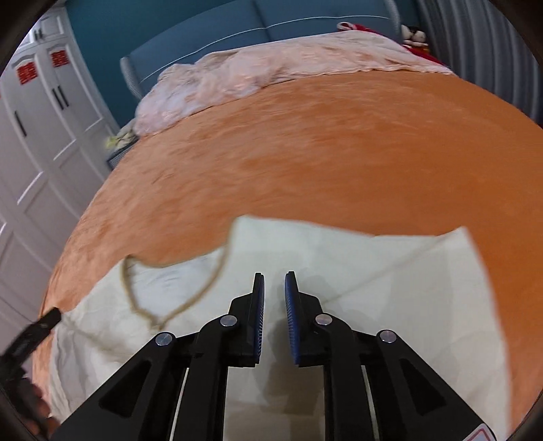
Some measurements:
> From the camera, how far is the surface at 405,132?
Around 27.1 centimetres
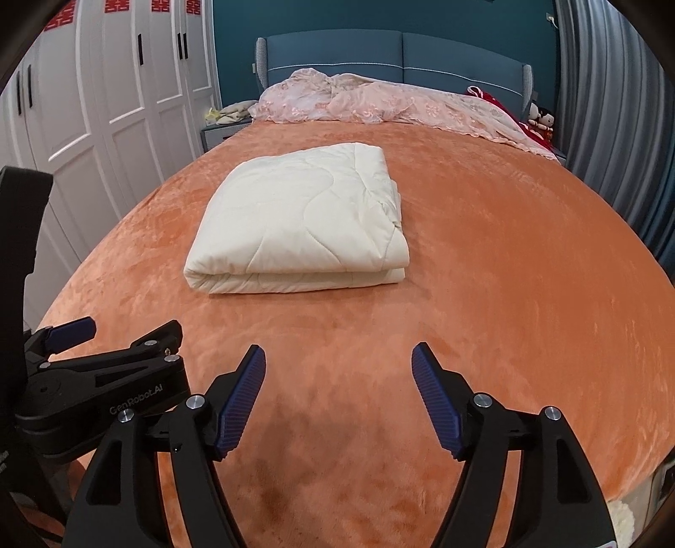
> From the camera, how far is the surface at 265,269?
Around 26.9 centimetres
